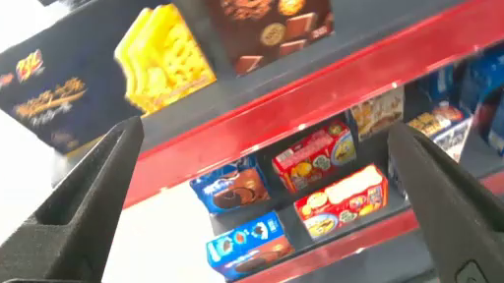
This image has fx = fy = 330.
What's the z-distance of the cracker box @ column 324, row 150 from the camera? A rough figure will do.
58 centimetres
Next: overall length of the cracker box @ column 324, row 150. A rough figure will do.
14 centimetres
